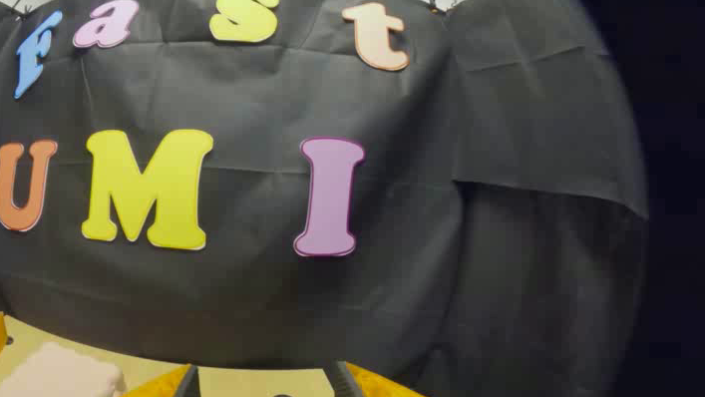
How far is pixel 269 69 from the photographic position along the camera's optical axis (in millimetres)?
736

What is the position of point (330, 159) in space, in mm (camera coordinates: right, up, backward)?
(-49, 105, -738)

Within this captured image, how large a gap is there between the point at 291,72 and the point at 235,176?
34.7 centimetres

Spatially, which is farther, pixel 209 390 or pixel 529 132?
pixel 529 132

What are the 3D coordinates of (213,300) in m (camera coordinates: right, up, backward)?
(-0.317, -0.272, -0.646)

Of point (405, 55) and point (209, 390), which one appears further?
point (405, 55)

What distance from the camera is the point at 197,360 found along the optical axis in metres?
0.638

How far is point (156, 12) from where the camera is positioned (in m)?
0.637

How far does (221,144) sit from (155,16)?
1.742 ft

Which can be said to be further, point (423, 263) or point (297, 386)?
point (423, 263)

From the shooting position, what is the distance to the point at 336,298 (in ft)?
2.475

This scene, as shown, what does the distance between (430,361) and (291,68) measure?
1.046 metres

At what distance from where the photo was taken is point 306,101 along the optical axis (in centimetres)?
75.4

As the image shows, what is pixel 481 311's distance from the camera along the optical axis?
30.40 inches

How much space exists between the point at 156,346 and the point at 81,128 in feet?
2.265

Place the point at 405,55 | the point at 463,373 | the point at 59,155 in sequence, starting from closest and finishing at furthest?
1. the point at 59,155
2. the point at 463,373
3. the point at 405,55

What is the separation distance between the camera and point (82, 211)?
55.4cm

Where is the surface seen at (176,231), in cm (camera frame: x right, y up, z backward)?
(-39.6, -8.2, -62.6)

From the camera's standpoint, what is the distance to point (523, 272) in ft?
2.285

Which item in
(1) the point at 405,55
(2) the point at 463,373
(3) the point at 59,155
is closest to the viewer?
(3) the point at 59,155

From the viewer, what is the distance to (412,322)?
824 mm

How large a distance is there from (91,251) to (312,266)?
55.7cm

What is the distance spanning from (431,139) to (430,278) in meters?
0.434
